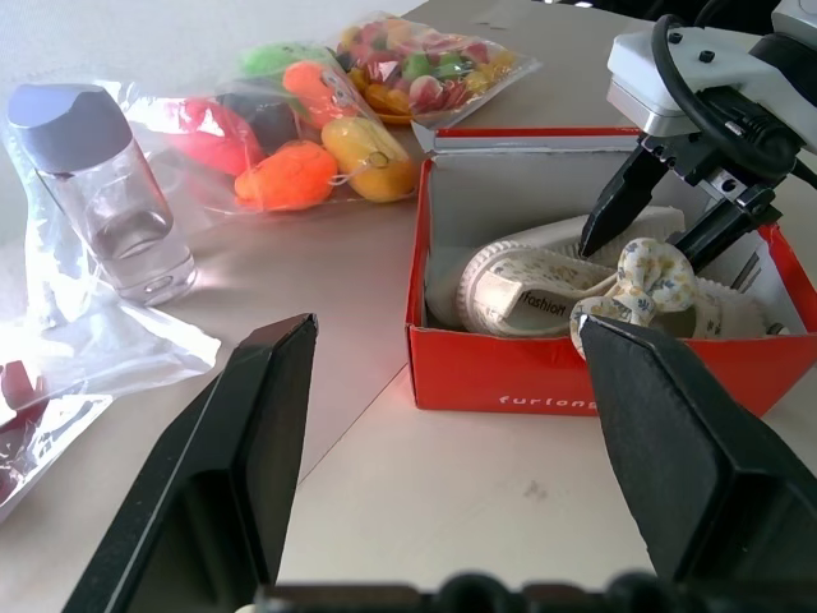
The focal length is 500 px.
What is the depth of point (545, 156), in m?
0.30
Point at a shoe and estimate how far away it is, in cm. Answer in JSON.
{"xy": [559, 236], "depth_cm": 28.3}
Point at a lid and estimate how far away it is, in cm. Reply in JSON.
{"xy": [69, 127], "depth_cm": 25.0}
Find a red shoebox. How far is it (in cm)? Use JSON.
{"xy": [492, 184], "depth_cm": 31.7}
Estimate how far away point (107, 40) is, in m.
0.48
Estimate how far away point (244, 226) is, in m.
0.38
